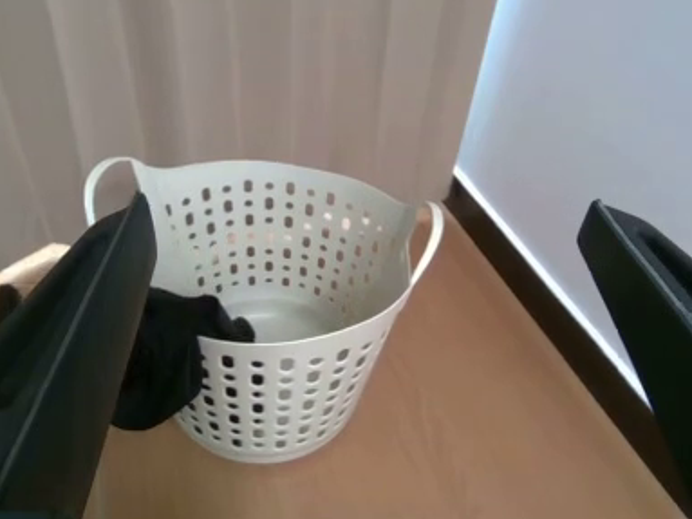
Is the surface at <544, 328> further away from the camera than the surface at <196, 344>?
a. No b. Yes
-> b
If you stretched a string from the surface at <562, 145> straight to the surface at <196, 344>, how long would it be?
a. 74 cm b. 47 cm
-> a
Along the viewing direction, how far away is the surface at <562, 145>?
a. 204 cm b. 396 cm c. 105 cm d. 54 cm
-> c
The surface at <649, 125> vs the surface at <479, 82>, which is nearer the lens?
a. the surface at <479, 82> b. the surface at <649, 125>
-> b
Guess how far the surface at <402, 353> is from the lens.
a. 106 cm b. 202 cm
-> a
